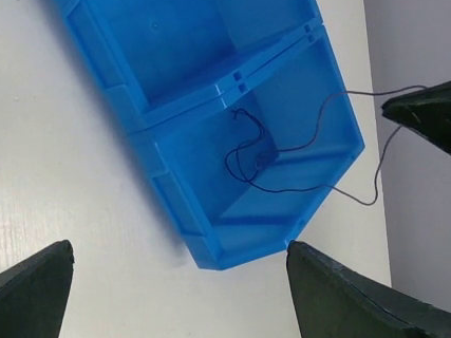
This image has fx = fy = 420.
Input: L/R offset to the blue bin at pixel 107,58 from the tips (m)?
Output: 0.060 m left
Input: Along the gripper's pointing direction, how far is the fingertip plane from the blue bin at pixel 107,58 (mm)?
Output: 219 mm
